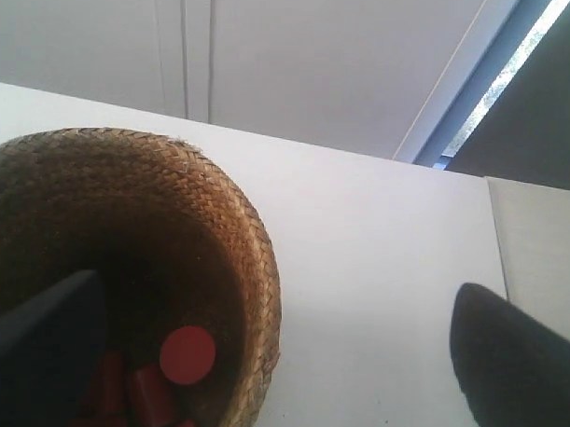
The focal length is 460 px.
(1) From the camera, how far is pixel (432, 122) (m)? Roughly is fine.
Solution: 1.19
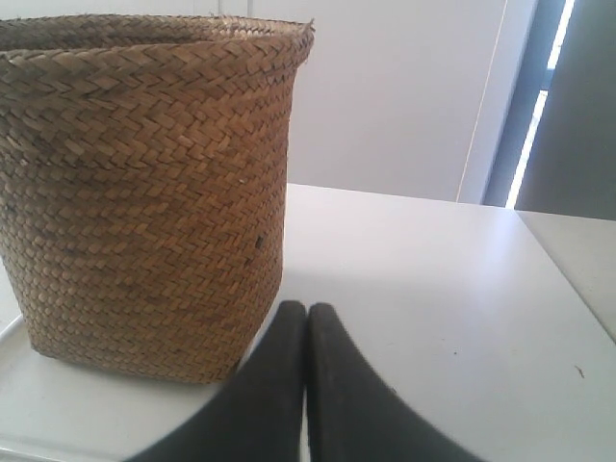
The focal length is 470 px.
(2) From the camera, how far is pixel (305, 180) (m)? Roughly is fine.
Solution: 1.16
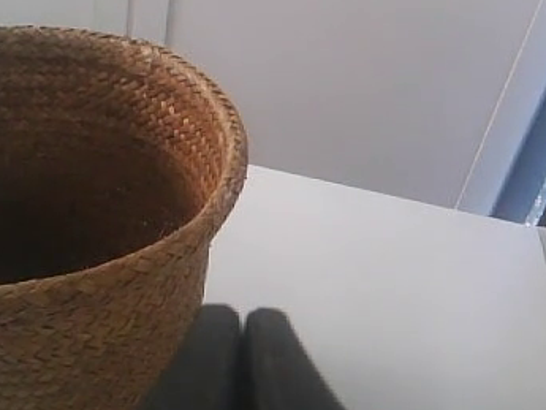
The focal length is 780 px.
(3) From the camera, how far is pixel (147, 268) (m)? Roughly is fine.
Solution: 0.35
